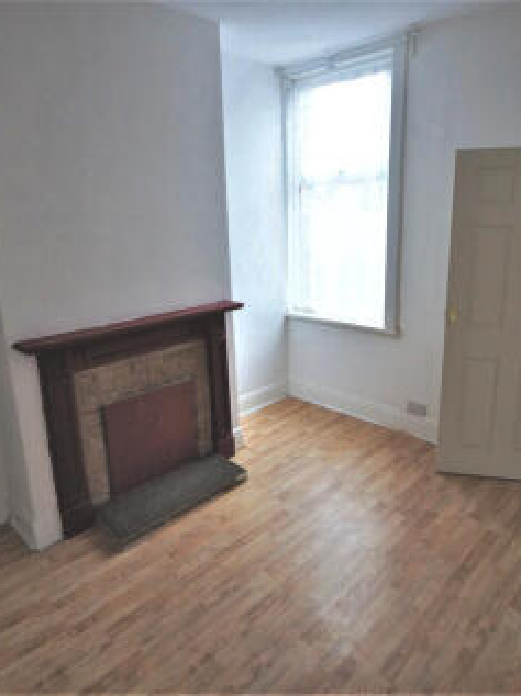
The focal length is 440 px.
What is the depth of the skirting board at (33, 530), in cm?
237.5
